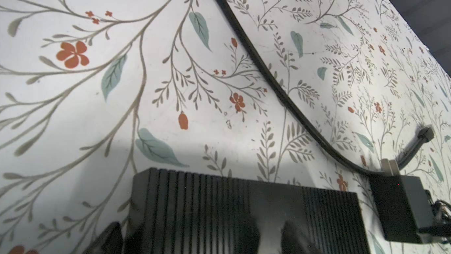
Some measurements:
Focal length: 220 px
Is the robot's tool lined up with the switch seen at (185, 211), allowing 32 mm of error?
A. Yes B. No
A

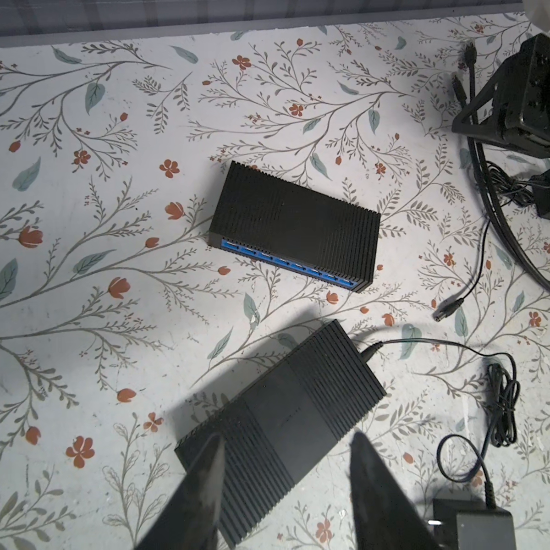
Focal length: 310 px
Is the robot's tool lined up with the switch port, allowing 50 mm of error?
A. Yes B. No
A

